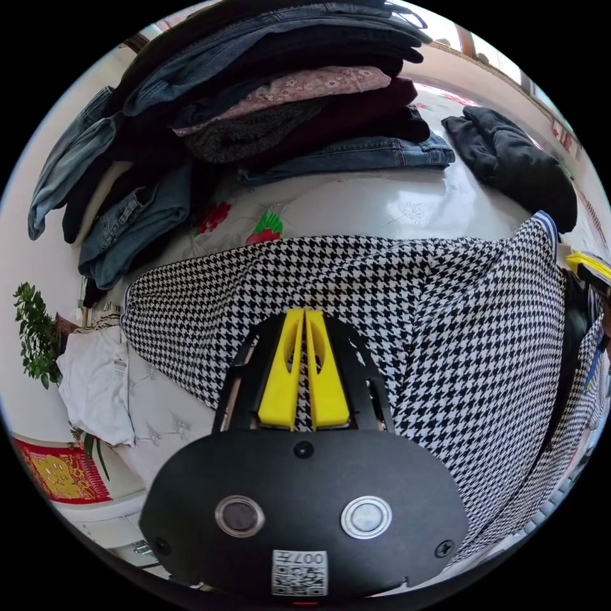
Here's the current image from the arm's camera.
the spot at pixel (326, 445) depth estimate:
4.7 centimetres.
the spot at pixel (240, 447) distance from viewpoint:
4.5 centimetres.
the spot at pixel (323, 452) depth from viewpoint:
4.5 centimetres.
